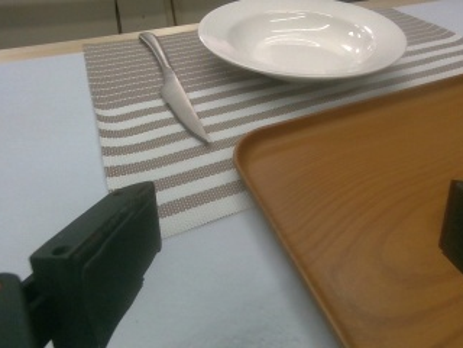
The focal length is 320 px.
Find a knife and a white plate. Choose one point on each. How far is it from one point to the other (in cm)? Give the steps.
Knife: pixel (174, 96), depth: about 27.9 cm
White plate: pixel (301, 39), depth: about 36.8 cm
Offset in the image plane: about 15.1 cm
Depth offset = 36.8 - 27.9 = 8.9 cm
Straight-line distance = sqrt(offset in the image plane^2 + depth offset^2) = sqrt(15.1^2 + 8.9^2) = 17.5 cm
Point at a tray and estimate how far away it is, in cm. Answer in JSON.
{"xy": [349, 170], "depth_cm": 22.1}
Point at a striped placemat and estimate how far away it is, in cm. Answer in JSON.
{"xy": [242, 100], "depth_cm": 28.5}
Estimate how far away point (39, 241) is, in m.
0.18
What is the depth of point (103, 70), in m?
0.32
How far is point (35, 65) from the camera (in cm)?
31.9
